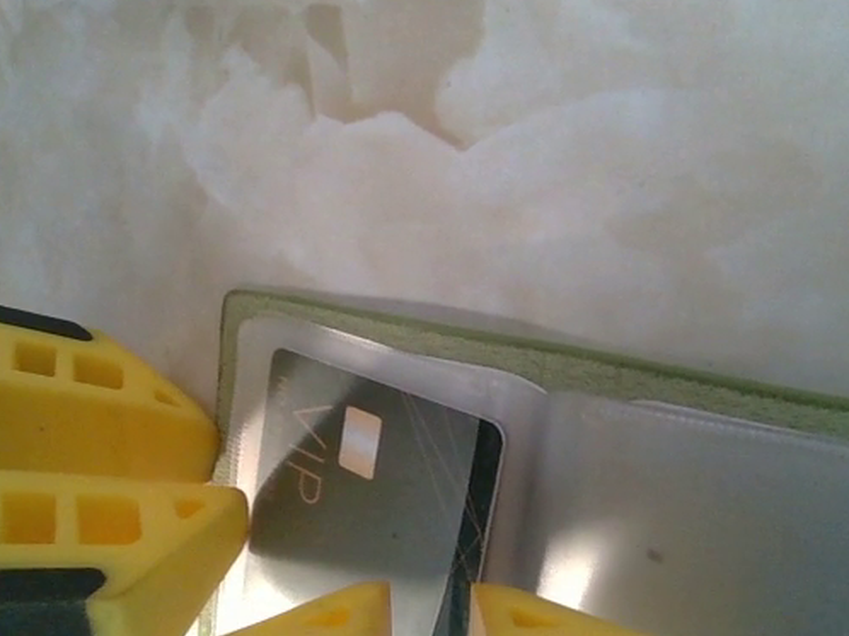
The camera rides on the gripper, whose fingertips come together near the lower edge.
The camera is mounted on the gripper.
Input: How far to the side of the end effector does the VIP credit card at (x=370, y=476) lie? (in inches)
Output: 0.4 inches left
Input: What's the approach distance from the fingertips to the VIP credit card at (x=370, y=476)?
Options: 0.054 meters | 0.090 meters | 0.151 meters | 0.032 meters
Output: 0.032 meters
